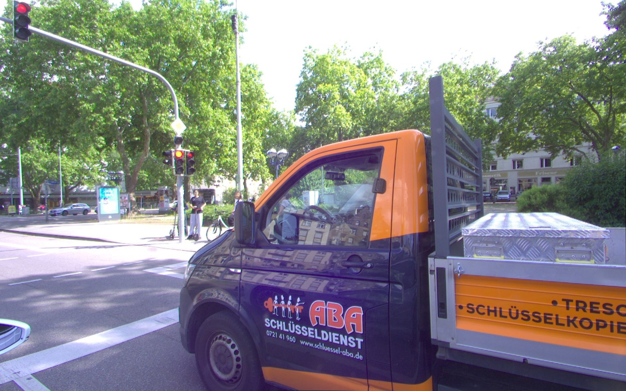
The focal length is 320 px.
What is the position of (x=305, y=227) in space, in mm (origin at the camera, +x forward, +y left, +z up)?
(2698, 65, -215)

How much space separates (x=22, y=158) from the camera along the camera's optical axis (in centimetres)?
4337

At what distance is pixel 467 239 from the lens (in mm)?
3078

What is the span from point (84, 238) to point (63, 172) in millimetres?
43669

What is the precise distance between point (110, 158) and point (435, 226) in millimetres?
71349

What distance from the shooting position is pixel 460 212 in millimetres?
2476

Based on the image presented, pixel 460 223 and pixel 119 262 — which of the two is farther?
pixel 119 262

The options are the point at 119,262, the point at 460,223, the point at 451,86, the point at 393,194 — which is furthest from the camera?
the point at 119,262

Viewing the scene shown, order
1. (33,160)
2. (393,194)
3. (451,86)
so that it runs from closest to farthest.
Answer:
(451,86)
(393,194)
(33,160)

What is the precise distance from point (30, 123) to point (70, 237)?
574 inches

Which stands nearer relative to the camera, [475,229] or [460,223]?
[475,229]

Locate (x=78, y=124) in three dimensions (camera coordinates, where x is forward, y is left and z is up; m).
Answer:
(20.31, 14.94, 4.67)

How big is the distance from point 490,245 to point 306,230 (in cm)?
159

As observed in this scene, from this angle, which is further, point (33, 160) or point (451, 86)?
point (33, 160)

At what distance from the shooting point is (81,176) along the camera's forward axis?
206ft

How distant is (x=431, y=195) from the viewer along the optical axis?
1.42 meters

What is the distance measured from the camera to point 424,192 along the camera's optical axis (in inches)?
68.0

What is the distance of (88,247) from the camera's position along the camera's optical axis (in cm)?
1079

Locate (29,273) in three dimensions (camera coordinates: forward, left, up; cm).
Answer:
(688, 610, -150)

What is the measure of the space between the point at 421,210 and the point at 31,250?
13.1 metres

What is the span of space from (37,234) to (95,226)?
8.34 feet

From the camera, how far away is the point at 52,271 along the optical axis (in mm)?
7079

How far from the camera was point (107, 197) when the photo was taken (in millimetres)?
22334
